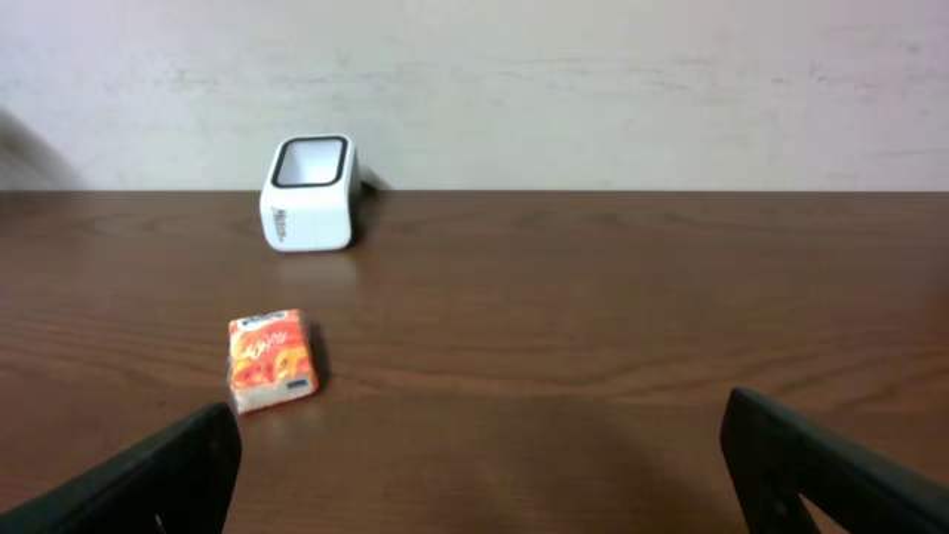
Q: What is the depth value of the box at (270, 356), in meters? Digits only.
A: 0.316
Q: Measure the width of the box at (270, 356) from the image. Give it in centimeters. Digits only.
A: 5.2
